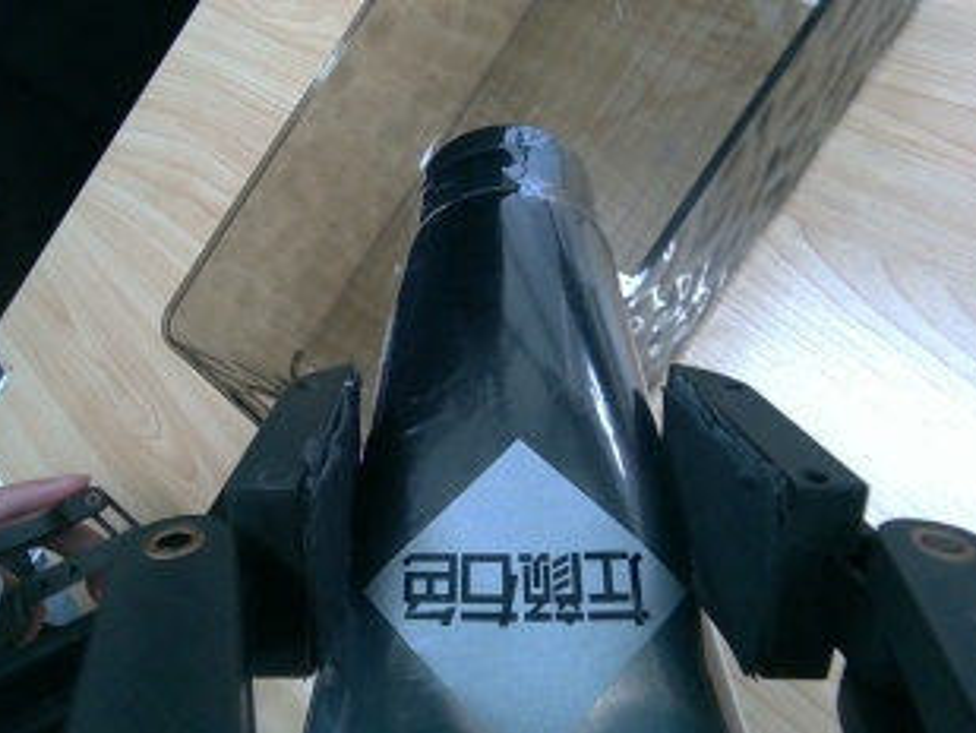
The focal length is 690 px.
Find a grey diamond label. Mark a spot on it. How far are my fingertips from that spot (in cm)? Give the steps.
Where the fingertips would meet: pixel (507, 418), depth ≈ 11.2 cm
Grey diamond label: pixel (525, 592), depth ≈ 7.8 cm
Forward = object depth - fingertip depth = 7.8 - 11.2 = -3.4 cm
Right of the fingertips ≈ -0.1 cm
Down from the fingertips ≈ 1.8 cm
Straight-line distance = √(forward² + right² + down²) = √((-3.4)² + (-0.1)² + 1.8²) = 3.8 cm
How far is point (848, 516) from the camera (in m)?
0.070
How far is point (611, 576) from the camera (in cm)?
8.0
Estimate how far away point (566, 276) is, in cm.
11.0
